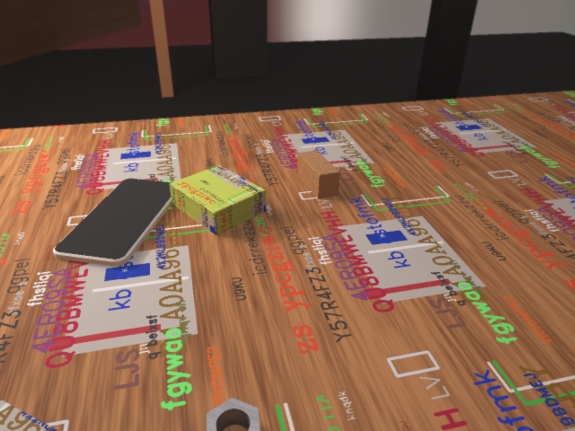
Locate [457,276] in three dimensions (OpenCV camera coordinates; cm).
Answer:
(15.9, 5.7, 43.4)

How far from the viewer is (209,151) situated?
658mm

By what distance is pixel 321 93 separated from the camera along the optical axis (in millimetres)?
3345

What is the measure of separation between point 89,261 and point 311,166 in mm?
263

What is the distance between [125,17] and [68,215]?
528.8 cm

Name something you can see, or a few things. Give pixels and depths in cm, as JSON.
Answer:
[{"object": "phone", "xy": [117, 224], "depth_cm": 48.3}]

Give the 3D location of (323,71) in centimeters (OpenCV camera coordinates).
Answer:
(30.1, -119.2, 384.5)

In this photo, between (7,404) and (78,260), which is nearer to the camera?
(7,404)

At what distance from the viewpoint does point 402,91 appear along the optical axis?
11.255 ft

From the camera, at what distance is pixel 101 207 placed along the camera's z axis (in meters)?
0.510

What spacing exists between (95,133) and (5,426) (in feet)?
1.705

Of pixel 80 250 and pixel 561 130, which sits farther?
pixel 561 130

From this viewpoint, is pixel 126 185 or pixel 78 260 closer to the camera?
pixel 78 260

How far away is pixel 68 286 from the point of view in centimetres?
41.3

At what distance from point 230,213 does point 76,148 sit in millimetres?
309

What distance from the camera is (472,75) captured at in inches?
149.86

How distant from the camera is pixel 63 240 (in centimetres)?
45.8

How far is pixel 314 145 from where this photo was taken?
0.683 m
